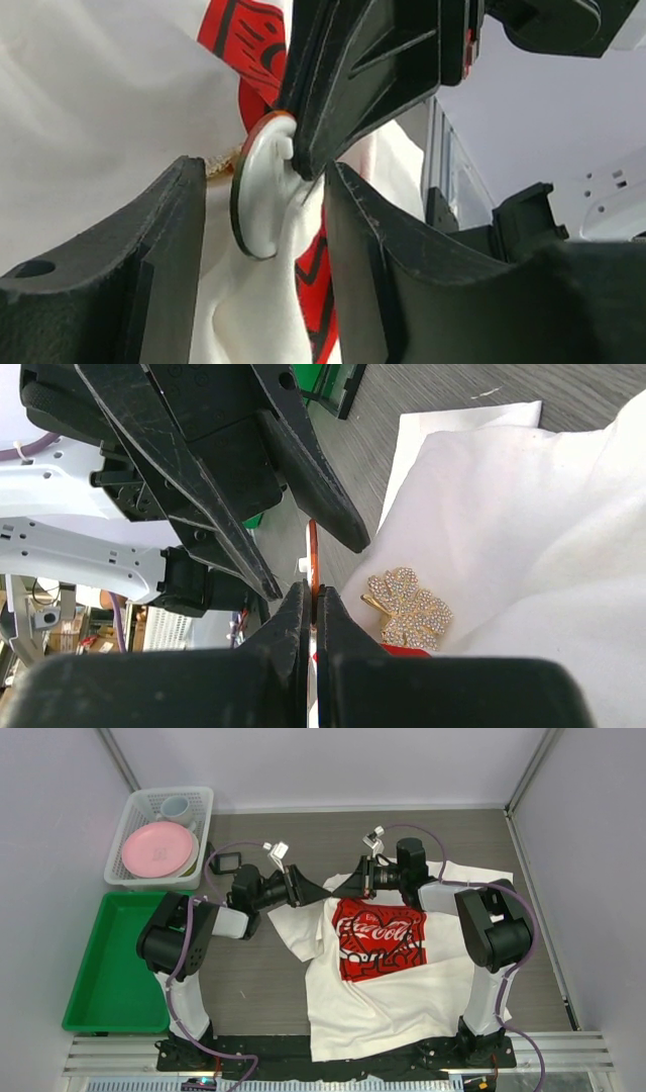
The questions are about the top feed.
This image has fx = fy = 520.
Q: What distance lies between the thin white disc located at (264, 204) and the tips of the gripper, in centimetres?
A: 1.0 centimeters
